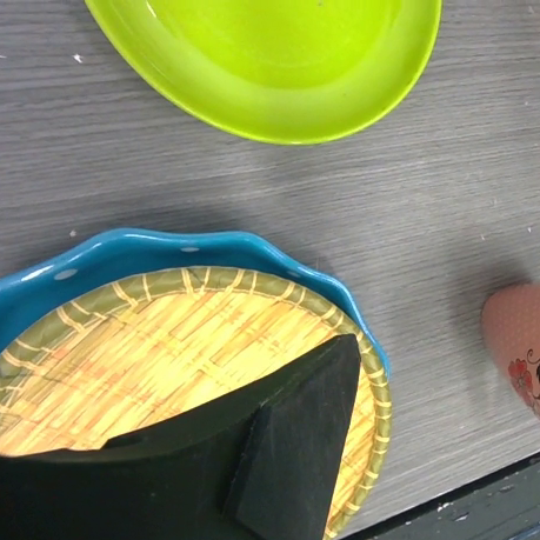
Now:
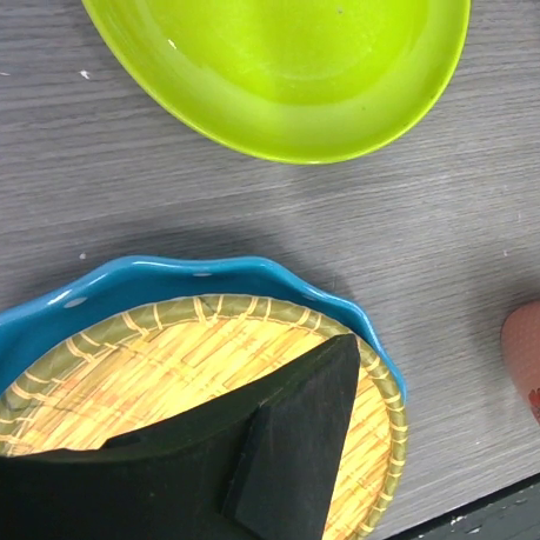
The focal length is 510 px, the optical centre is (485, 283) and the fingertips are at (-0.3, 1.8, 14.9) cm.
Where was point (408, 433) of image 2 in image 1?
[393, 414]
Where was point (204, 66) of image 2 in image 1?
[192, 50]
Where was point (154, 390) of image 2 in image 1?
[142, 363]
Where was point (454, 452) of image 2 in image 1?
[439, 436]
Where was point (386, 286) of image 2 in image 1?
[368, 268]
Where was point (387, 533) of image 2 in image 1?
[375, 519]
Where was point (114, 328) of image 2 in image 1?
[104, 298]
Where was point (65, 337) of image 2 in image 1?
[56, 305]
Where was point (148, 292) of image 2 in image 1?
[138, 265]
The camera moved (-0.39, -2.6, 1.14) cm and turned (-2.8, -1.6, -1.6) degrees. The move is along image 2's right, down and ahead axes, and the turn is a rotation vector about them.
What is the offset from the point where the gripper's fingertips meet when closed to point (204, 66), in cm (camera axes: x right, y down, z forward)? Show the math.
Same point in image 1: (192, 50)
Lens distortion: small
Without the rotation = (192, 50) rotated by (2.8, 1.6, 1.6) degrees = (211, 15)
Parallax in y = 15 − 66 = -51 px
Pixels from centre = 15 − 283 = -268 px
Depth = (focal length × move down − pixels from centre × move ahead) / parallax = (510 × (-2.6) − (-268) × 1.14) / (-51) = (-1326 − (-305.52)) / (-51) = -1020.48 / (-51) = 20.0 cm
Right of the camera ≈ -11.2 cm
Down from the camera ≈ -8.6 cm
Offset = (right, down, depth) − fingertips = (-11.2, -8.6, 20.0) − (-0.3, 1.8, 14.9) = (-10.9, -10.4, 5.1) cm
Between the fingers? no
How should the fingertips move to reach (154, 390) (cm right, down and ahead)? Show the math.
Same point in image 1: (142, 363)
Lens distortion: small
Without the rotation = (142, 363) rotated by (2.8, 1.6, 1.6) degrees = (163, 327)
Parallax in y = 327 − 390 = -63 px
Pixels from centre = 327 − 283 = 44 px
Depth = (focal length × move down − pixels from centre × move ahead) / parallax = (510 × (-2.6) − 44 × 1.14) / (-63) = (-1326 − 50.16) / (-63) = -1376.16 / (-63) = 21.8 cm
Right of the camera ≈ -14.3 cm
Down from the camera ≈ 4.6 cm
Offset = (right, down, depth) − fingertips = (-14.3, 4.6, 21.8) − (-0.3, 1.8, 14.9) = (-14.0, 2.8, 6.9) cm
Between the fingers? no
